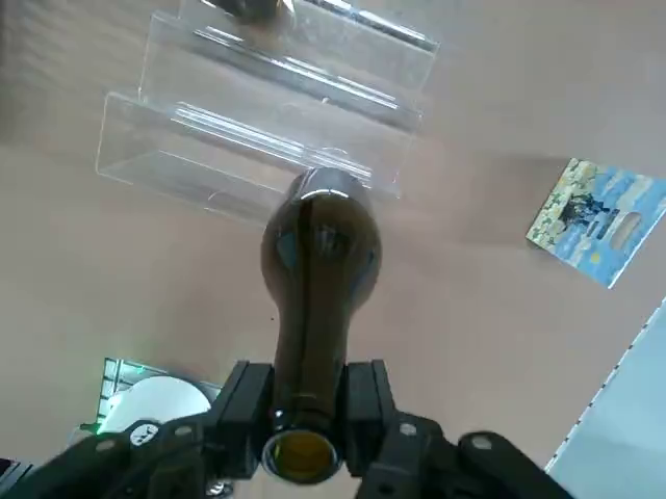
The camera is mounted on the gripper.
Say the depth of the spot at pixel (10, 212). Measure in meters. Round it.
It's roughly 0.55 meters from the lens.

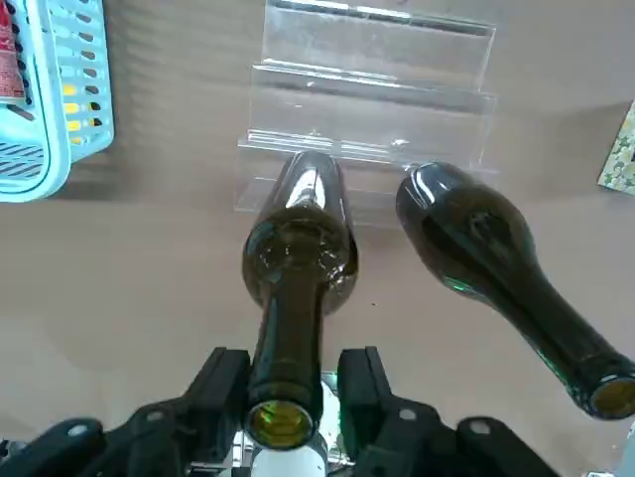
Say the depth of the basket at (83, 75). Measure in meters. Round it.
It's roughly 0.45 meters from the lens.

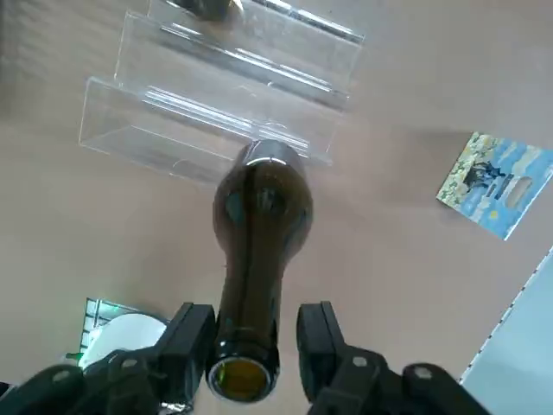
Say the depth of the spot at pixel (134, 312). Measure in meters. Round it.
It's roughly 0.64 meters from the lens.

